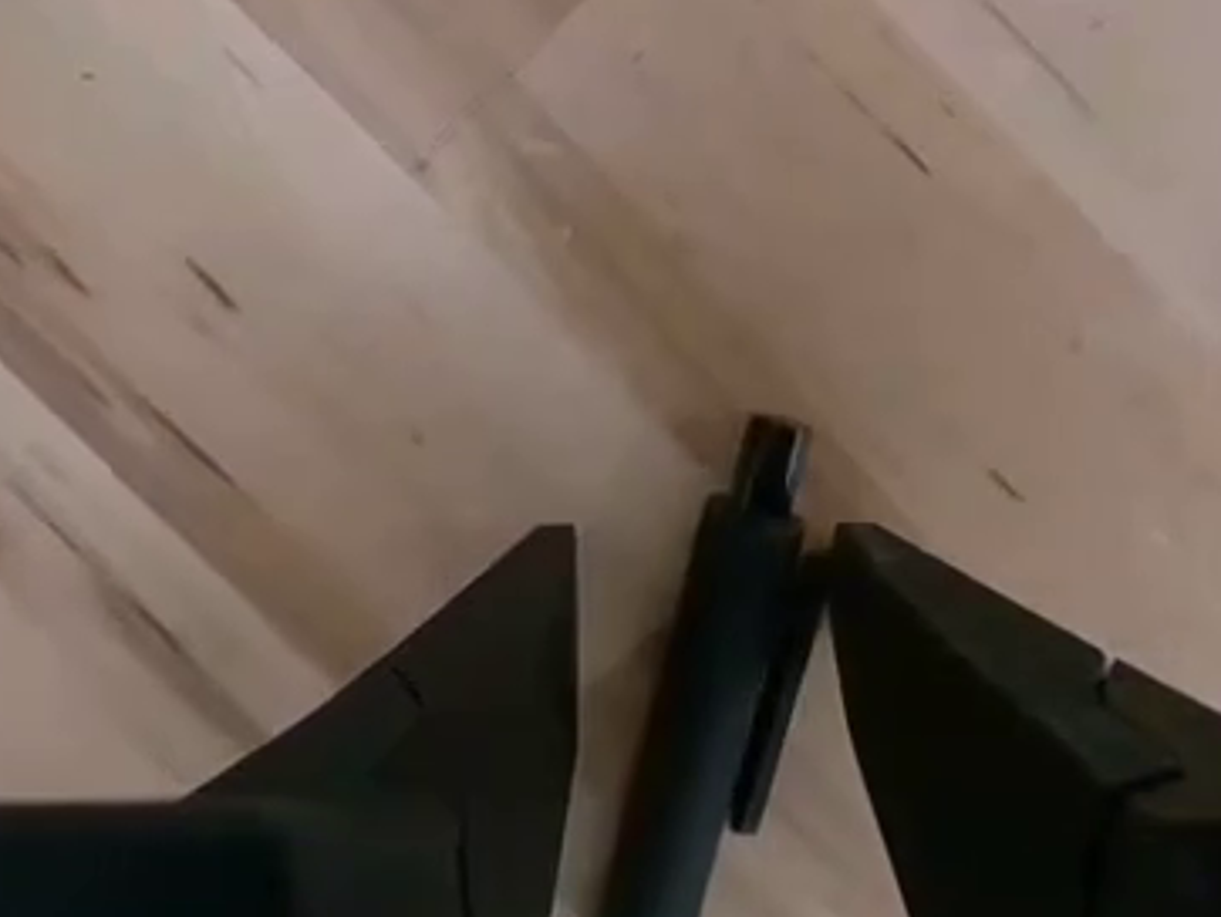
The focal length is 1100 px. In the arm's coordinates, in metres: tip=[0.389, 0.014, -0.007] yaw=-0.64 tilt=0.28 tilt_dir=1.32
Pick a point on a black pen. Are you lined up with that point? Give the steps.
Black pen: at (699, 729)
Going straight down, the gripper lands at: (725, 563)
Offset right in the image ≈ -0.002 m
Offset up in the image ≈ -0.016 m
Image right, in the arm's axes = (cos(yaw), sin(yaw)) = (cos(-0.64), sin(-0.64)) = (0.802, -0.597)
Image up, in the arm's axes = (-sin(yaw), cos(yaw)) = (0.597, 0.802)
Move = offset right × image right + offset up × image up = -0.002 × (0.802, -0.597) + (-0.016) × (0.597, 0.802) = (-0.011, -0.012) m
Goal = tip + move = (0.389, 0.014) + (-0.011, -0.012) = (0.378, 0.002) m
Distance to move = √((-0.011)² + (-0.012)²) = 0.016 m
Lined up (within 0.02 m)? 0.016 < 0.02, so yes
